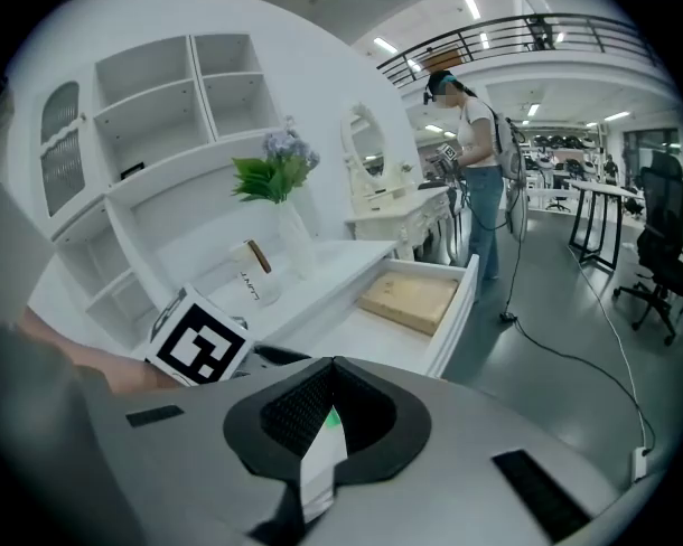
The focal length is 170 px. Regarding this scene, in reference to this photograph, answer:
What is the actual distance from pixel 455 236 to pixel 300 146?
2.056 meters

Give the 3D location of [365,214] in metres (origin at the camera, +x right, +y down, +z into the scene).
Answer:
(0.163, -0.398, 1.109)

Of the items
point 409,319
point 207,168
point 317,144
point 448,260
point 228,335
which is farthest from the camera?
point 448,260

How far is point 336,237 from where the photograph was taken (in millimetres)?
1105

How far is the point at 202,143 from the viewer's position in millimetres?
487

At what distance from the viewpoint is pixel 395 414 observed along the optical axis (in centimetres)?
4.8

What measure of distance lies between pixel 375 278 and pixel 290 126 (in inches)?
19.60

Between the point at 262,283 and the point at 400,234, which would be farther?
the point at 400,234

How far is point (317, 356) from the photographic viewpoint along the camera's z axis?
37.5cm

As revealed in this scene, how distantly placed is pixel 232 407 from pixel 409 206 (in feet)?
3.729

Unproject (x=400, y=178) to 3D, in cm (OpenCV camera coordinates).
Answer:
(57.8, -92.6, 149.5)

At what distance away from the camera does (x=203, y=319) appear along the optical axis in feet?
0.337

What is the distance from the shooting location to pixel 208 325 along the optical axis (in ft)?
0.343

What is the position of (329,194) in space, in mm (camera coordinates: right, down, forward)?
(-75, -513, 1042)

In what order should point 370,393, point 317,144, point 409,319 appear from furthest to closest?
1. point 317,144
2. point 409,319
3. point 370,393

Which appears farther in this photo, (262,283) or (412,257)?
(412,257)

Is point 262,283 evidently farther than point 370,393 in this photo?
Yes

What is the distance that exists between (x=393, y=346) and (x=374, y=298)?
138 mm

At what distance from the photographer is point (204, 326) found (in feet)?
0.336

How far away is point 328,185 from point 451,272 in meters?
0.928

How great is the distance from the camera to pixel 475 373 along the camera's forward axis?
2.416 ft

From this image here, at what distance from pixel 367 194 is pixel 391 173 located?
1.460 ft

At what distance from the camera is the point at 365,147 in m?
1.225
